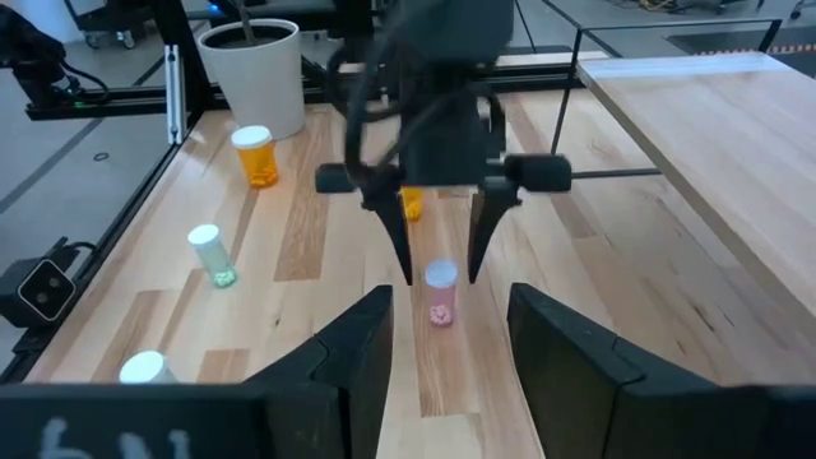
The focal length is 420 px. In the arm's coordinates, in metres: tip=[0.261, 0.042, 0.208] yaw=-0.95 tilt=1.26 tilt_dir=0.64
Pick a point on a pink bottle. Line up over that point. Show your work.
Pink bottle: at (440, 272)
Where the gripper would land: below the picture
Error right in the picture ≈ 0.001 m
Error up in the picture ≈ 0.164 m
Picture right, in the arm's axes = (cos(yaw), sin(yaw)) = (cos(-0.95), sin(-0.95)) = (0.582, -0.813)
Picture up, in the arm's axes = (-sin(yaw), cos(yaw)) = (0.813, 0.582)
Move = error right × picture right + error up × picture up = 0.001 × (0.582, -0.813) + 0.164 × (0.813, 0.582) = (0.134, 0.095) m
New position = tip + move = (0.261, 0.042) + (0.134, 0.095) = (0.395, 0.137) m
Length of the move = √(0.134² + 0.095²) = 0.164 m
Lined up before the move (within 0.02 m)? 0.164 ≥ 0.02, so no
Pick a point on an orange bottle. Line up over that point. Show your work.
Orange bottle: at (253, 144)
Where the gripper would land: below the picture
Error right in the picture ≈ -0.209 m
Error up in the picture ≈ 0.368 m
Picture right, in the arm's axes = (cos(yaw), sin(yaw)) = (cos(-0.95), sin(-0.95)) = (0.582, -0.813)
Picture up, in the arm's axes = (-sin(yaw), cos(yaw)) = (0.813, 0.582)
Move = error right × picture right + error up × picture up = -0.209 × (0.582, -0.813) + 0.368 × (0.813, 0.582) = (0.178, 0.384) m
New position = tip + move = (0.261, 0.042) + (0.178, 0.384) = (0.439, 0.426) m
Length of the move = √(0.178² + 0.384²) = 0.423 m
Lined up before the move (within 0.02 m)? 0.423 ≥ 0.02, so no
